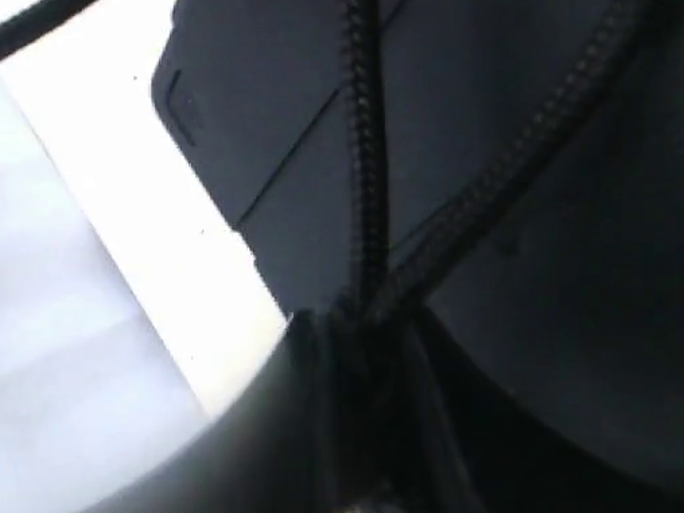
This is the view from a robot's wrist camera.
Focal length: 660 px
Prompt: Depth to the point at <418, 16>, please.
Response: about 13.6 cm

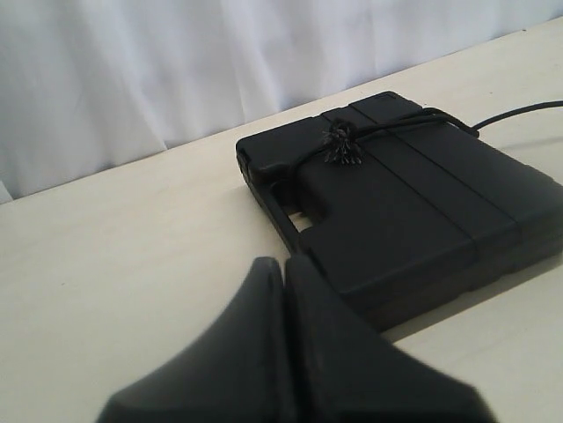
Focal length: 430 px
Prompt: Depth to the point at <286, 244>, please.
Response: about 38.5 cm

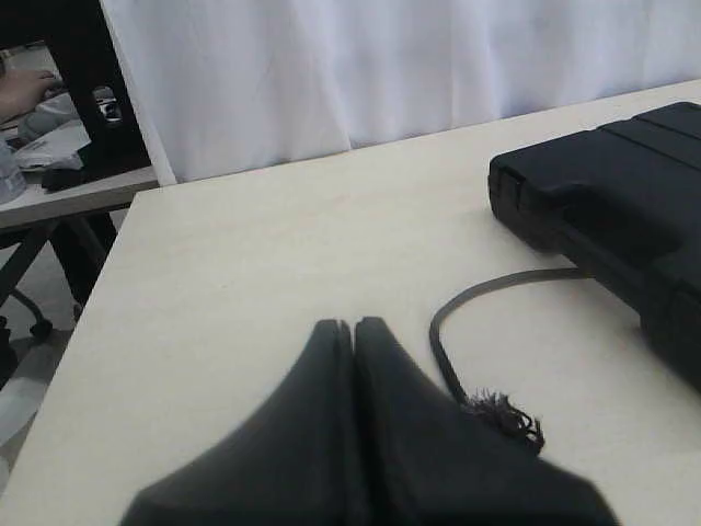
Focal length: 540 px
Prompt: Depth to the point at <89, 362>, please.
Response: about 42.4 cm

